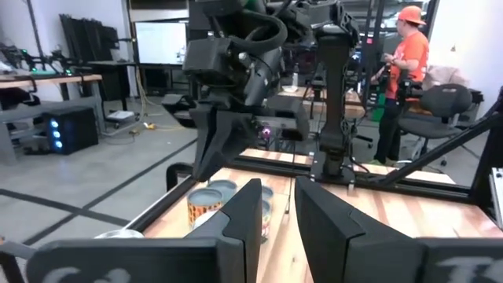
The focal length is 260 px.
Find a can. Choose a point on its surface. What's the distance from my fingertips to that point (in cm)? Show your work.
Where the fingertips would meet: pixel (277, 188), depth ≈ 11.0 cm
Can: pixel (205, 199), depth ≈ 45.0 cm
Forward = object depth - fingertip depth = 45.0 - 11.0 = 34.0 cm
Right of the fingertips ≈ -9.6 cm
Down from the fingertips ≈ 7.9 cm
Straight-line distance = sqrt(forward^2 + right^2 + down^2) = sqrt(34.0^2 + (-9.6)^2 + 7.9^2) = 36.2 cm
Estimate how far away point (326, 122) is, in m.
0.67
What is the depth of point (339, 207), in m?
0.07
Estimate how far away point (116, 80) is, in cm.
428.0
